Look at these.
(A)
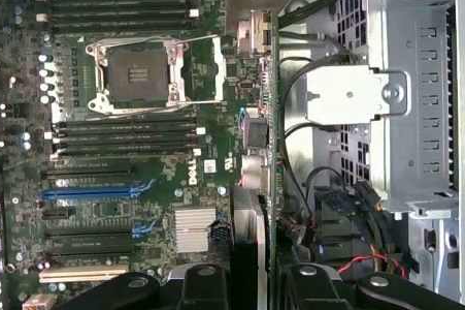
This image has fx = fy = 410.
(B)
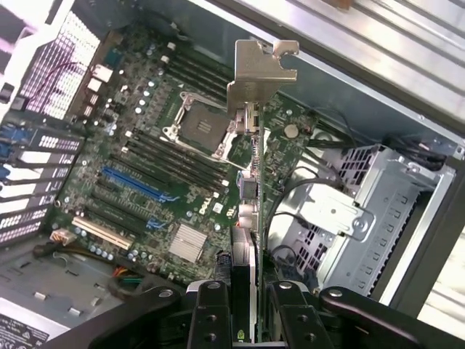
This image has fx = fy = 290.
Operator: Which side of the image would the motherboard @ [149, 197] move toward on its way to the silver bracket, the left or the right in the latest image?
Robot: right
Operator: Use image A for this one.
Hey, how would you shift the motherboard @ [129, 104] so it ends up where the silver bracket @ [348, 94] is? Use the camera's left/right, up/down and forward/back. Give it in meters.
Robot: right by 0.199, up by 0.006, back by 0.070
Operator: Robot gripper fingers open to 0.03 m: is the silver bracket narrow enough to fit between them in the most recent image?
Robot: No
